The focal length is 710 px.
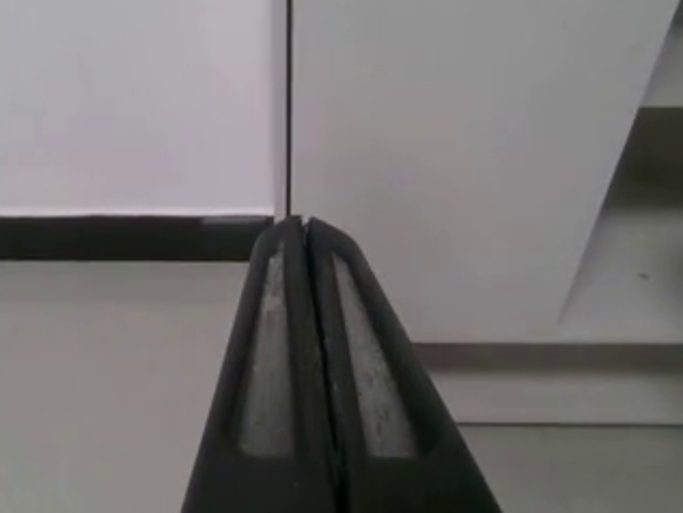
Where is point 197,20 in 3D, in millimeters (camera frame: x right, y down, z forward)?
(-132, -214, 626)

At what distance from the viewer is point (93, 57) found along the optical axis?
2.088ft

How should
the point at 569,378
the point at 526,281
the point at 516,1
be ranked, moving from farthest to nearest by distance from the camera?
the point at 569,378 → the point at 526,281 → the point at 516,1

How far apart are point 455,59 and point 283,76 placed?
0.336 ft

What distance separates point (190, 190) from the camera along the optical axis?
0.739 metres

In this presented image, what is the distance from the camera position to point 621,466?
0.639 metres

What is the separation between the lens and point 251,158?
2.366 feet

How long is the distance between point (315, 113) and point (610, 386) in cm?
41.5

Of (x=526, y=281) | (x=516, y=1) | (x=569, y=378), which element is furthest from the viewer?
(x=569, y=378)

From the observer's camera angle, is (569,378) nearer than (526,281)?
No

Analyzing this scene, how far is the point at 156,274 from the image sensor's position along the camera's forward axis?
76.3cm

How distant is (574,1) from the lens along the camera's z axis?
15.97 inches

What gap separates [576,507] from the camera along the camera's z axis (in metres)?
0.604

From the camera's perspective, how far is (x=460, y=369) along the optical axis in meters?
0.672

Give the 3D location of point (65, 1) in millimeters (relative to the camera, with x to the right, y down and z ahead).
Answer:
(-247, -229, 603)

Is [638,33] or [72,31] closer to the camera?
[638,33]

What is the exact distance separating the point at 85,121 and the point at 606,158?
47.5cm

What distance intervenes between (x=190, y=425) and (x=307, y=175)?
28.7cm

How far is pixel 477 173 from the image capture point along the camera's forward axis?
1.585 feet

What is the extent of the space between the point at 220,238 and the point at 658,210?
0.435 metres

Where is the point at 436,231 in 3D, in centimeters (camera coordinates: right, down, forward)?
(6.5, -1.8, 51.5)

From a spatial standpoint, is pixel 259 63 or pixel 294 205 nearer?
pixel 294 205

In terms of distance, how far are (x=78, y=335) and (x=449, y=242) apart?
395mm
